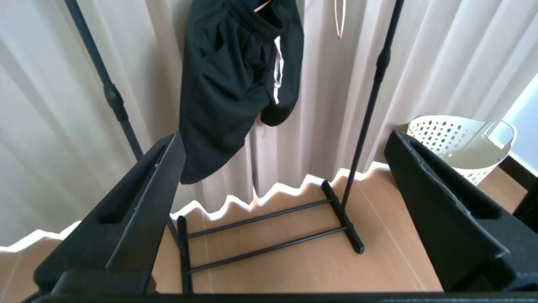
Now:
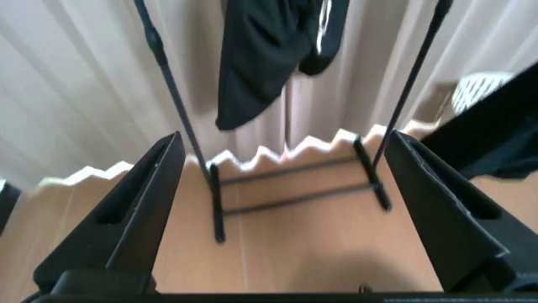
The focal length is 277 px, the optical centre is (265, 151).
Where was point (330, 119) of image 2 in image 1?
[297, 165]
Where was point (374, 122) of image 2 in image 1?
[339, 165]
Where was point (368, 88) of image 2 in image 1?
[329, 134]
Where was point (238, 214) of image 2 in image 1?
[207, 269]
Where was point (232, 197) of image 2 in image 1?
[201, 251]
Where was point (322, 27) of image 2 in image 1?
[277, 82]
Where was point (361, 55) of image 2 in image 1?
[319, 104]
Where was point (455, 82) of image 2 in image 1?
[405, 125]
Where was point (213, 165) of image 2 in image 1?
[180, 218]
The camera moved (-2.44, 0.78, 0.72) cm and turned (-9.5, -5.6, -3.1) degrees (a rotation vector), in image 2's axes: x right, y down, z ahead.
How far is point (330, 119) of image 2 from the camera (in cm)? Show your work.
In image 1: (297, 165)
Lens distortion: small
Without the rotation = (297, 165) rotated by (9.5, 5.6, 3.1) degrees = (326, 121)
Parallax in x = 326 - 330 = -4 px, too small to triangulate
Depth ~ 128.5 cm
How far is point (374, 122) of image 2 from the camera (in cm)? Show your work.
In image 1: (339, 165)
Lens distortion: small
Without the rotation = (339, 165) rotated by (9.5, 5.6, 3.1) degrees = (370, 124)
Parallax in x = 370 - 374 = -4 px, too small to triangulate
Depth ~ 144.5 cm
